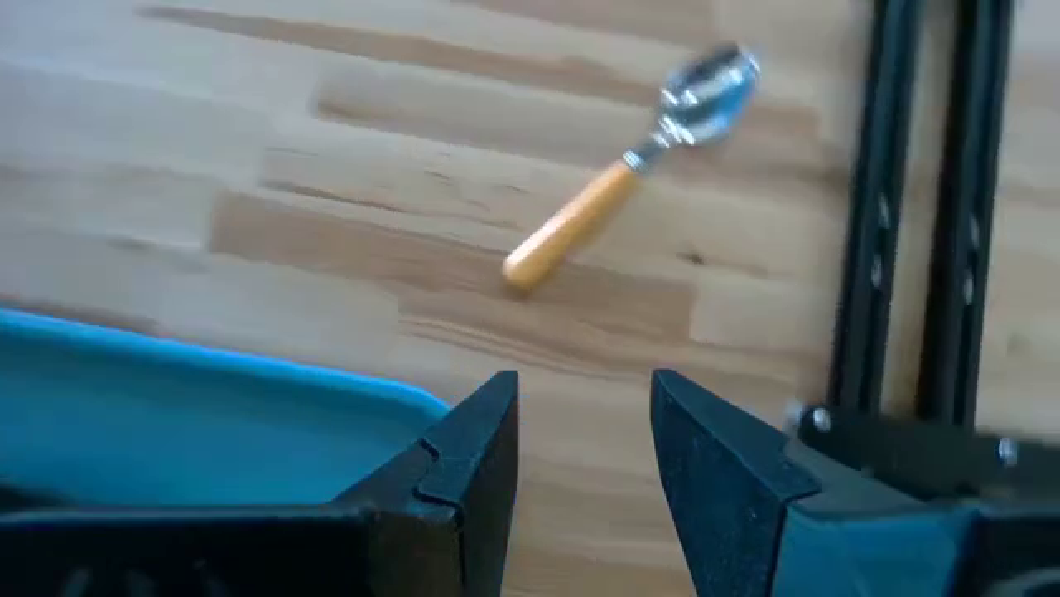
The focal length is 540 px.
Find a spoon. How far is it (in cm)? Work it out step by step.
Location: (638, 158)
Edges: (502, 264), (754, 60)
Span in the image = √((754 − 502)² + (264 − 60)²) = 324 px
True span ≈ 19.2 cm
Depth = focal length × true span ÷ span in the image = 540 × 19.2 ÷ 324 = 32.0 cm
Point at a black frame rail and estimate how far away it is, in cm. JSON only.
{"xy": [959, 223], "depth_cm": 31.8}
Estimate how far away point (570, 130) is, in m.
0.331
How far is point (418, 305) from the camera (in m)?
0.318
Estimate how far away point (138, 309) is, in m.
0.311
